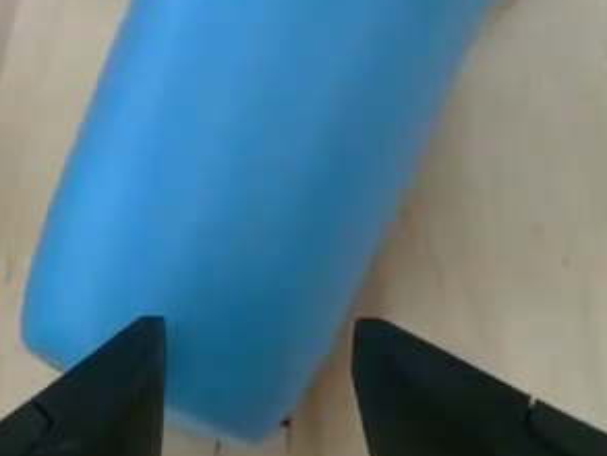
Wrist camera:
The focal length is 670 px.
How far does point [498, 63] lie from the point of view of this shot, in millimetres? Roughly is fine. Just the number. 210
Which lies at a shorter distance from the camera: point [340, 289] or point [431, 454]? point [431, 454]
How far is point [423, 21] located from point [378, 108], in millimetres? Roughly is fine. Just the number. 18
